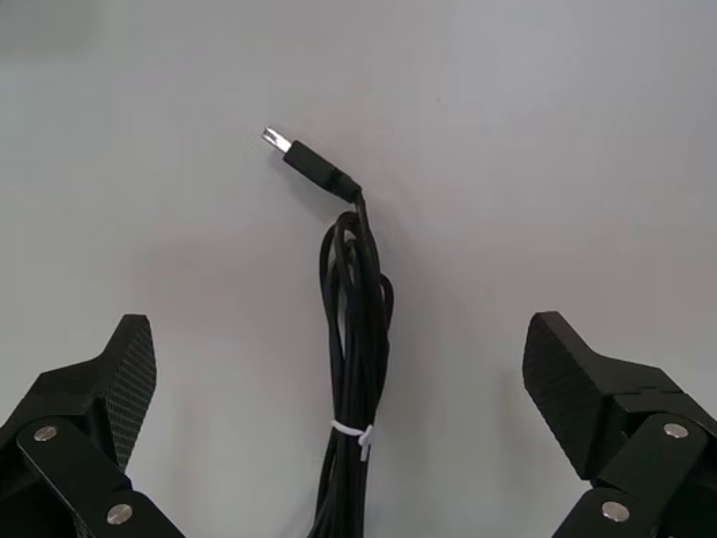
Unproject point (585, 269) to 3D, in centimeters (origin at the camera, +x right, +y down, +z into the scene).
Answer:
(6.9, 0.0, 18.8)

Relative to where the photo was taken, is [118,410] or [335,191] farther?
[335,191]

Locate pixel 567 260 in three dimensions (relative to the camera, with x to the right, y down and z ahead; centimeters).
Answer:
(6.4, -0.2, 18.9)

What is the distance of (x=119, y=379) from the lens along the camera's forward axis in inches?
4.83

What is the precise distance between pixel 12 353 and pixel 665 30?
0.813ft

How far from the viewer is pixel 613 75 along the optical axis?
19.2 centimetres

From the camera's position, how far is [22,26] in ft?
0.717

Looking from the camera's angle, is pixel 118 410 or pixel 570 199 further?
pixel 570 199

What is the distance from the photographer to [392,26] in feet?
0.659

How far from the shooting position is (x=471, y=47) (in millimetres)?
197

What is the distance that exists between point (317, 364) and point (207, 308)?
0.044 m

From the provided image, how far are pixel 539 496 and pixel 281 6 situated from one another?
0.183m

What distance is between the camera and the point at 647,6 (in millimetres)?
192

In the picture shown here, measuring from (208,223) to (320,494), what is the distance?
99 mm

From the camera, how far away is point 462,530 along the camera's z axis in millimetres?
187

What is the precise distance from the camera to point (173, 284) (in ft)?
0.668

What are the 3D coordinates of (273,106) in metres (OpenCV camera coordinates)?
(-0.030, -0.056, 0.204)

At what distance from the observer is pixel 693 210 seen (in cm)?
18.6

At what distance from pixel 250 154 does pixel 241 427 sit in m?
0.095

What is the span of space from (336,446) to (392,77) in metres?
0.120
